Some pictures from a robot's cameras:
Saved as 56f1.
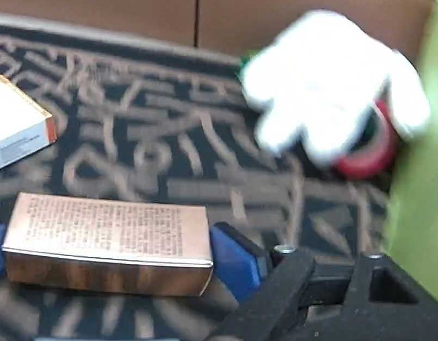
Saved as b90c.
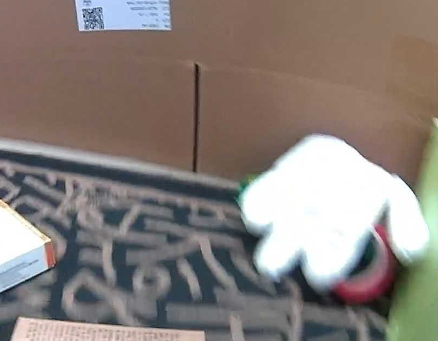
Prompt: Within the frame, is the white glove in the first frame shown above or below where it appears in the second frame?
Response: above

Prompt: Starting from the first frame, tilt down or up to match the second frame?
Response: up

